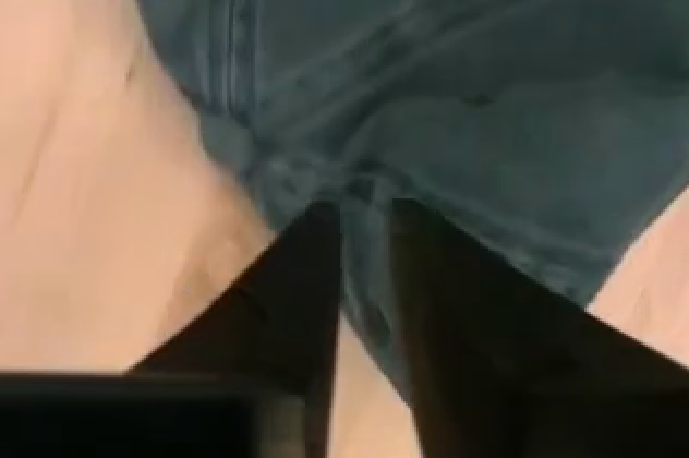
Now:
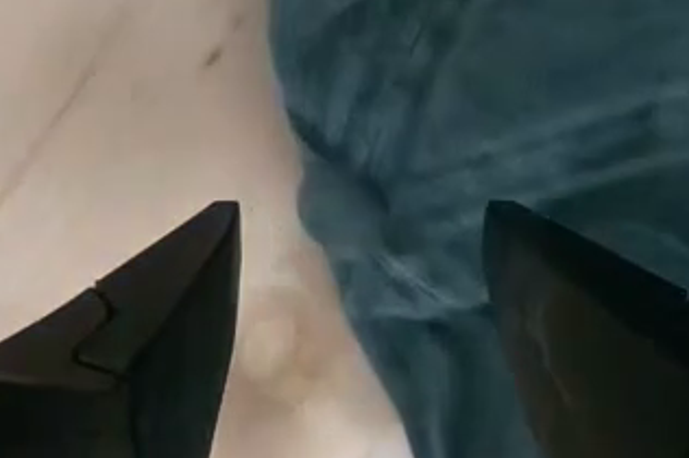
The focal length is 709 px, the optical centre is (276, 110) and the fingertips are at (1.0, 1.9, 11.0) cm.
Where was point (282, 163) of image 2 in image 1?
[186, 126]
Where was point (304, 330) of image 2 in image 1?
[239, 238]
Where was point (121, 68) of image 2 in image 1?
[75, 99]
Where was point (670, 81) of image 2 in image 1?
[395, 4]
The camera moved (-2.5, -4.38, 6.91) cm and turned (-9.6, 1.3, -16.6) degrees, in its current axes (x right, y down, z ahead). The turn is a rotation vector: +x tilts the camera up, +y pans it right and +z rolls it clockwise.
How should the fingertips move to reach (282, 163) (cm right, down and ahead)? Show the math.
In image 1: (186, 126)
Lens distortion: small
Without the rotation = (186, 126) rotated by (9.6, -1.3, 16.6) degrees = (185, -21)
Parallax in y = -21 - 163 = -184 px
Pixels from centre = -21 - 110 = -131 px
Depth = (focal length * move down - pixels from centre * move ahead) / parallax = (709 * (-4.38) - (-131) * 6.91) / (-184) = (-3105.42 - (-905.21)) / (-184) = -2200.21 / (-184) = 12.0 cm
Right of the camera = (x - centre x) * depth / focal length = (282 - 276) * 12.0 / 709 = 0.1 cm
Down from the camera = (y - centre y) * depth / focal length = (163 - 110) * 12.0 / 709 = 0.9 cm
From the fingertips = (right, down, depth) - fingertips = (0.1, 0.9, 12.0) - (1.0, 1.9, 11.0) = (-0.9, -1.0, 1.0) cm
Between the fingers? maybe
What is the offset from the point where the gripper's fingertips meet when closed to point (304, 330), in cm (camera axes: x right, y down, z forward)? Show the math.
In image 1: (239, 238)
Lens distortion: small
Without the rotation = (239, 238) rotated by (9.6, -1.3, 16.6) degrees = (206, 102)
Parallax in y = 102 - 330 = -228 px
Pixels from centre = 102 - 110 = -8 px
Depth = (focal length * move down - pixels from centre * move ahead) / parallax = (709 * (-4.38) - (-8) * 6.91) / (-228) = (-3105.42 - (-55.28)) / (-228) = -3050.14 / (-228) = 13.4 cm
Right of the camera = (x - centre x) * depth / focal length = (304 - 276) * 13.4 / 709 = 0.5 cm
Down from the camera = (y - centre y) * depth / focal length = (330 - 110) * 13.4 / 709 = 4.2 cm
From the fingertips = (right, down, depth) - fingertips = (0.5, 4.2, 13.4) - (1.0, 1.9, 11.0) = (-0.5, 2.3, 2.4) cm
Between the fingers? no
